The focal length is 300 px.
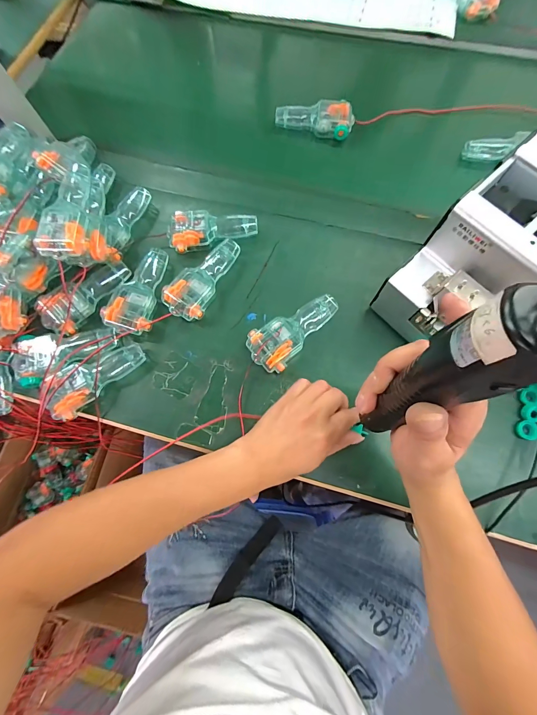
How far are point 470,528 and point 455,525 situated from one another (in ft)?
0.044

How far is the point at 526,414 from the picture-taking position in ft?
1.176

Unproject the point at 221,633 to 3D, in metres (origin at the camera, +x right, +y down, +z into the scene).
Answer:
(-0.051, 0.303, 0.334)

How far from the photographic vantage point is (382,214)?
450mm

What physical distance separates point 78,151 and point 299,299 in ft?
1.289

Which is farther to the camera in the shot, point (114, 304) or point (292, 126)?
point (292, 126)

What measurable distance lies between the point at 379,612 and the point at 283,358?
0.384 meters

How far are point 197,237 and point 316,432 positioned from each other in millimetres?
310

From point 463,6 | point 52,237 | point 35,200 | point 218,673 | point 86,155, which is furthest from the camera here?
point 463,6

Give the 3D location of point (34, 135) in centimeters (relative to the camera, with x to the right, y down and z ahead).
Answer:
(-35.1, -33.4, 45.5)

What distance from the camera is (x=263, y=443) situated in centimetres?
31.4

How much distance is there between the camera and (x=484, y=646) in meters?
0.232

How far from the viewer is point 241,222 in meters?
0.427

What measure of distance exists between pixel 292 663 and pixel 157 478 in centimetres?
24.8

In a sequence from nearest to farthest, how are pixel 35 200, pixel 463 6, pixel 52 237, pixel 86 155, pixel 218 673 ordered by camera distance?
pixel 218 673
pixel 52 237
pixel 35 200
pixel 86 155
pixel 463 6

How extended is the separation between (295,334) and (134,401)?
0.219m

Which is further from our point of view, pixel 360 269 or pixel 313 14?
pixel 313 14

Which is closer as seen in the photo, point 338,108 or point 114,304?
point 114,304

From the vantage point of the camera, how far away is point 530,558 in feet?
2.826

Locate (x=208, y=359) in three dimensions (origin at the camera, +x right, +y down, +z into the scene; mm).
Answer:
(-78, 3, 392)

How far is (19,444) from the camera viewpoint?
84.4cm

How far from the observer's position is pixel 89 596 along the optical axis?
33.05 inches

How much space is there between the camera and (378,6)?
0.596m
